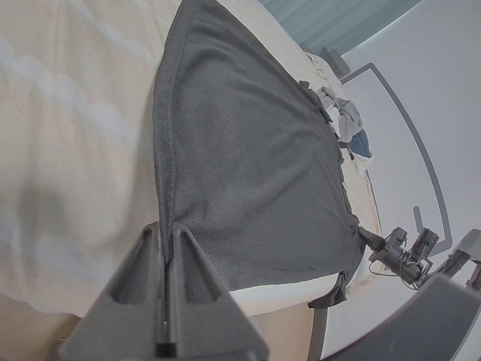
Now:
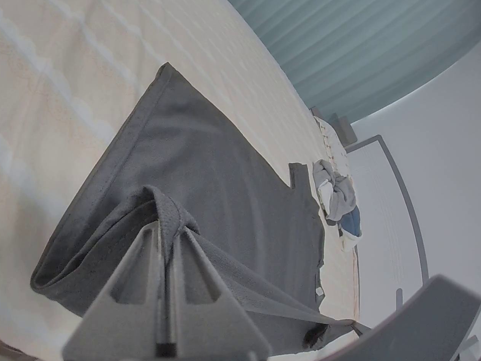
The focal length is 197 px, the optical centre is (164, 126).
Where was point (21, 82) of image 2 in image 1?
[40, 10]
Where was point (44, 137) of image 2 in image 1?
[81, 54]
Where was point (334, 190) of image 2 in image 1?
[341, 114]
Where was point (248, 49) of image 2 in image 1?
out of view
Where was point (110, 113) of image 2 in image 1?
[137, 34]
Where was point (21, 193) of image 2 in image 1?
[72, 112]
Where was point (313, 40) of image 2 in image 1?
out of view
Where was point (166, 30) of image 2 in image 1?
out of view
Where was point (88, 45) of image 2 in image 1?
out of view
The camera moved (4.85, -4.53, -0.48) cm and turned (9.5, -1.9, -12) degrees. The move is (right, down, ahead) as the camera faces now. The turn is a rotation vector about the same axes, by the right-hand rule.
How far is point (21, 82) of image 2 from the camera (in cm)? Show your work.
Match in image 1: (40, 10)
Lens distortion: too large to triangulate
Depth by eye: about 13.9 cm
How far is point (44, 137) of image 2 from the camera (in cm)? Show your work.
Match in image 1: (81, 54)
Lens distortion: too large to triangulate
Depth by eye: about 13.5 cm
